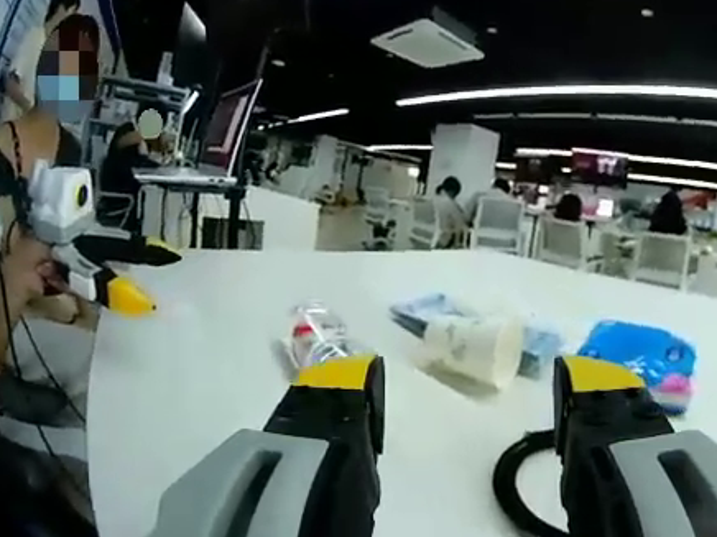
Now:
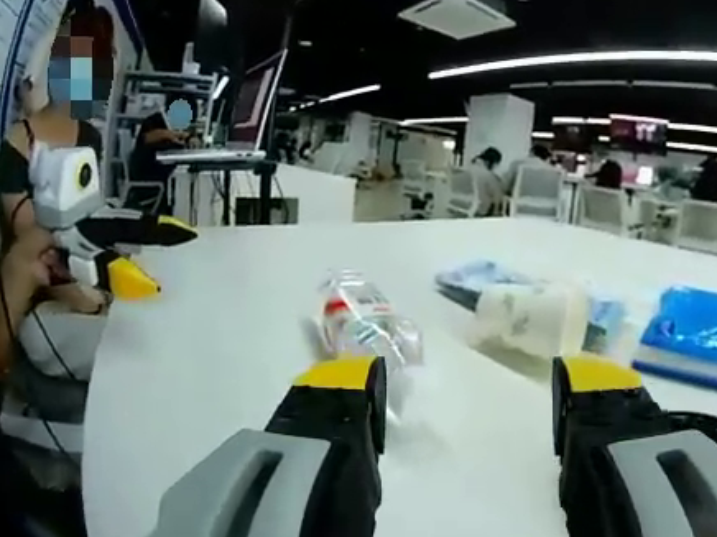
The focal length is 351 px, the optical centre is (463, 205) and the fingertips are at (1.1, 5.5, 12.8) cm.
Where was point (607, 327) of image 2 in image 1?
[540, 355]
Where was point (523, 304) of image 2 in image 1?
[462, 333]
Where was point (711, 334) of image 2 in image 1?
[635, 362]
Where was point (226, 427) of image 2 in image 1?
[213, 431]
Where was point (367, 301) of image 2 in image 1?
[329, 326]
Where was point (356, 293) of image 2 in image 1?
[320, 319]
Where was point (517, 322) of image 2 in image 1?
[456, 349]
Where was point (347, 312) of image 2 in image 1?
[313, 336]
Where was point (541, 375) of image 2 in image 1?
[479, 394]
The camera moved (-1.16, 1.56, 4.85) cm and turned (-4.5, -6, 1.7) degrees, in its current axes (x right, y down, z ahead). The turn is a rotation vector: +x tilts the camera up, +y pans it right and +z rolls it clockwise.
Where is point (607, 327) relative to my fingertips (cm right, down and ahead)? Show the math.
In image 1: (540, 355)
Lens distortion: too large to triangulate
Estimated depth ≈ 29.3 cm
Right of the camera ≈ 13.4 cm
Down from the camera ≈ 11.4 cm
From the fingertips = (right, down, depth) - fingertips = (13.4, 11.4, 29.3) - (1.1, 5.5, 12.8) = (12.3, 5.9, 16.5) cm
Between the fingers? no
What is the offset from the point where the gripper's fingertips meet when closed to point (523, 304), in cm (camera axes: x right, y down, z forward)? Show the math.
In image 1: (462, 333)
Lens distortion: too large to triangulate
Estimated depth ≈ 26.9 cm
Right of the camera ≈ 4.8 cm
Down from the camera ≈ 7.9 cm
From the fingertips = (right, down, depth) - fingertips = (4.8, 7.9, 26.9) - (1.1, 5.5, 12.8) = (3.7, 2.4, 14.1) cm
Between the fingers? no
